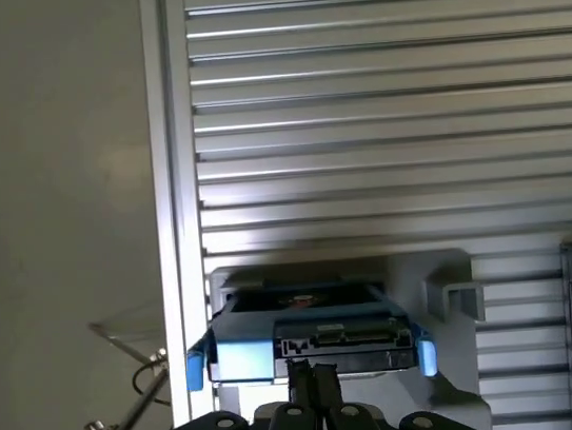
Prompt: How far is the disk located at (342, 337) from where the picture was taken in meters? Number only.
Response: 0.196

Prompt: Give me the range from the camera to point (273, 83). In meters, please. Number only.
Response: 0.349

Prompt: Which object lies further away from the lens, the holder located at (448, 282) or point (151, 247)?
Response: point (151, 247)

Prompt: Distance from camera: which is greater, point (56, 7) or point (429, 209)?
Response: point (56, 7)

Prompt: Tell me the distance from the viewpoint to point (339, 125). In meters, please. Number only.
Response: 0.348

